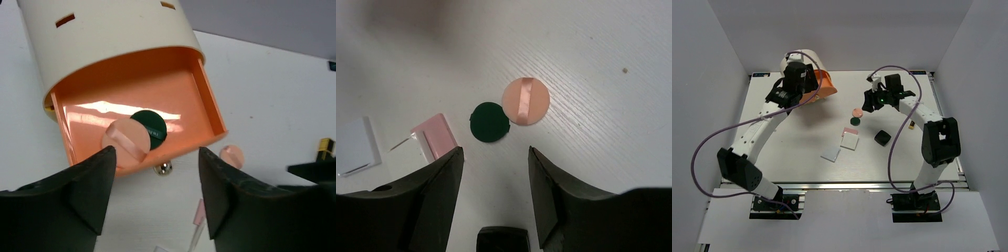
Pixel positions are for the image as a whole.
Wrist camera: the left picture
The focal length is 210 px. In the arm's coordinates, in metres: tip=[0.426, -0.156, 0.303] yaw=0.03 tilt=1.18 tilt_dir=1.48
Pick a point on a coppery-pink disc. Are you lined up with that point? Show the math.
Coppery-pink disc: pixel (125, 144)
Going straight down, the gripper lands at: (145, 159)
Error right in the image: about -0.015 m
Error up in the image: about 0.023 m
Image right, in the arm's axes = (cos(yaw), sin(yaw)) = (cos(0.03), sin(0.03)) = (1.000, 0.030)
Image up, in the arm's axes = (-sin(yaw), cos(yaw)) = (-0.030, 1.000)
Move = error right * image right + error up * image up = -0.015 * (1.000, 0.030) + 0.023 * (-0.030, 1.000) = (-0.016, 0.023) m
Goal = tip + move = (0.426, -0.156) + (-0.016, 0.023) = (0.410, -0.133) m
Distance to move = sqrt((-0.016)^2 + 0.023^2) = 0.028 m
Lined up (within 0.02 m)? 0.028 >= 0.02, so no
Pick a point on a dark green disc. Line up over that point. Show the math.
Dark green disc: pixel (149, 129)
Going straight down, the gripper lands at: (145, 159)
Error right in the image: about 0.014 m
Error up in the image: about 0.046 m
Image right, in the arm's axes = (cos(yaw), sin(yaw)) = (cos(0.03), sin(0.03)) = (1.000, 0.030)
Image up, in the arm's axes = (-sin(yaw), cos(yaw)) = (-0.030, 1.000)
Move = error right * image right + error up * image up = 0.014 * (1.000, 0.030) + 0.046 * (-0.030, 1.000) = (0.013, 0.046) m
Goal = tip + move = (0.426, -0.156) + (0.013, 0.046) = (0.439, -0.110) m
Distance to move = sqrt(0.013^2 + 0.046^2) = 0.048 m
Lined up before moving (within 0.02 m)? 0.048 >= 0.02, so no
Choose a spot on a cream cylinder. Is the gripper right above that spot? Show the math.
Cream cylinder: pixel (105, 36)
Going straight down, the gripper lands at: (145, 159)
Error right in the image: about -0.046 m
Error up in the image: about 0.115 m
Image right, in the arm's axes = (cos(yaw), sin(yaw)) = (cos(0.03), sin(0.03)) = (1.000, 0.030)
Image up, in the arm's axes = (-sin(yaw), cos(yaw)) = (-0.030, 1.000)
Move = error right * image right + error up * image up = -0.046 * (1.000, 0.030) + 0.115 * (-0.030, 1.000) = (-0.049, 0.114) m
Goal = tip + move = (0.426, -0.156) + (-0.049, 0.114) = (0.377, -0.042) m
Distance to move = sqrt((-0.049)^2 + 0.114^2) = 0.124 m
Lined up (within 0.02 m)? 0.124 >= 0.02, so no
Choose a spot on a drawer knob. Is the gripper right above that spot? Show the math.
Drawer knob: pixel (163, 168)
Going straight down, the gripper lands at: (145, 159)
Error right in the image: about 0.027 m
Error up in the image: about -0.005 m
Image right, in the arm's axes = (cos(yaw), sin(yaw)) = (cos(0.03), sin(0.03)) = (1.000, 0.030)
Image up, in the arm's axes = (-sin(yaw), cos(yaw)) = (-0.030, 1.000)
Move = error right * image right + error up * image up = 0.027 * (1.000, 0.030) + (-0.005) * (-0.030, 1.000) = (0.027, -0.004) m
Goal = tip + move = (0.426, -0.156) + (0.027, -0.004) = (0.453, -0.160) m
Distance to move = sqrt(0.027^2 + (-0.004)^2) = 0.027 m
Lined up (within 0.02 m)? 0.027 >= 0.02, so no
